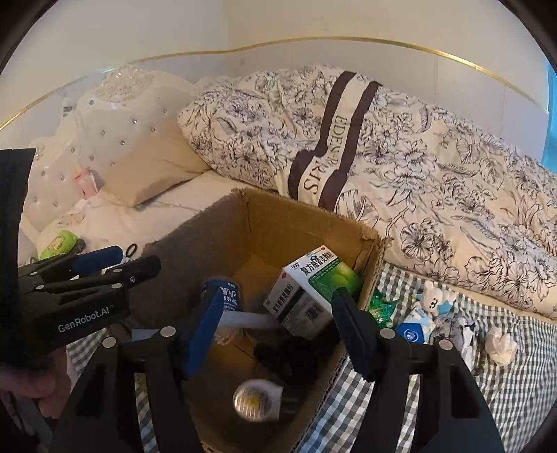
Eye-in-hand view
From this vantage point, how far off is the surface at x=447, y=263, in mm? approx. 294 mm
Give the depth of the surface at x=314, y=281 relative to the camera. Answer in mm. approx. 221 mm
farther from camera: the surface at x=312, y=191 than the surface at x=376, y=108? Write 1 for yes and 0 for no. 0
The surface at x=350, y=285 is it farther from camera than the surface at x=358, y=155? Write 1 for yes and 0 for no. 0
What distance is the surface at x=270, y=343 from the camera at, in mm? approx. 243 mm
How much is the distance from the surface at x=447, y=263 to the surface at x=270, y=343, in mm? approx. 326 mm
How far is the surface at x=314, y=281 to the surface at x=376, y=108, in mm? approx. 561 mm
